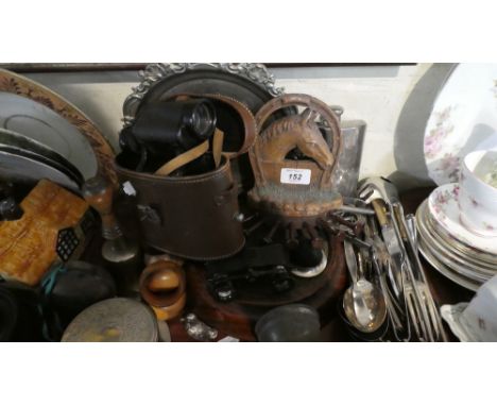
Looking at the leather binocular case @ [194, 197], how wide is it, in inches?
Looks like 8.0 inches.
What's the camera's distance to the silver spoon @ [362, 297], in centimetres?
53.4 centimetres from the camera.
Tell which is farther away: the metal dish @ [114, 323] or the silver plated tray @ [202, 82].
That's the silver plated tray.
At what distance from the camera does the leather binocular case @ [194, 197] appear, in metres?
Somewhere near 0.484 metres.
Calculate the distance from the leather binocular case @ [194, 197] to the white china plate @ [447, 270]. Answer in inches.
16.0 inches
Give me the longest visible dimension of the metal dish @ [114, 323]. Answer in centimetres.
It measures roughly 11.6 centimetres.
